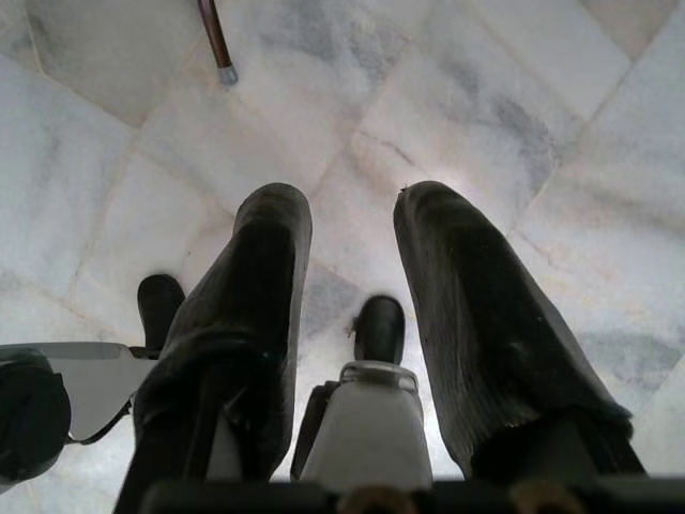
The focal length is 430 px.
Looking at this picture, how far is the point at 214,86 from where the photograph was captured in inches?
25.85

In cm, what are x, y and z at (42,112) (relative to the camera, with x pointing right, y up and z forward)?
(-46.3, 21.4, 66.7)

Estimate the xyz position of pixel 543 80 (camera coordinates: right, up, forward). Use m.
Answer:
(0.302, 0.255, 0.644)

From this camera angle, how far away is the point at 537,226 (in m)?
0.656

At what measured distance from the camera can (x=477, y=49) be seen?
2.118 feet

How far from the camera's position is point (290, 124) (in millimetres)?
657

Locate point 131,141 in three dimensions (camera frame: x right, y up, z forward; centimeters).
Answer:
(-32.4, 16.8, 66.3)

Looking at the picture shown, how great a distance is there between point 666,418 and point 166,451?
825mm

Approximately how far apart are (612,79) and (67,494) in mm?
1059

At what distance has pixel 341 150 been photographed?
25.84 inches

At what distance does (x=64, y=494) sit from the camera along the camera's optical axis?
68.7 centimetres

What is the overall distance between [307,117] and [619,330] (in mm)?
580

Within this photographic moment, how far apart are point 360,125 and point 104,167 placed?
1.310 ft

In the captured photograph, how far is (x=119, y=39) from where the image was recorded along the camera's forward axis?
65.9 centimetres

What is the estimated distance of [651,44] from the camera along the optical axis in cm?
63.9

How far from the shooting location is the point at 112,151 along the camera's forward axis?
0.664 meters

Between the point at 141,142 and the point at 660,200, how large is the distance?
2.602 ft

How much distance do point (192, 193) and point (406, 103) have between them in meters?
0.354
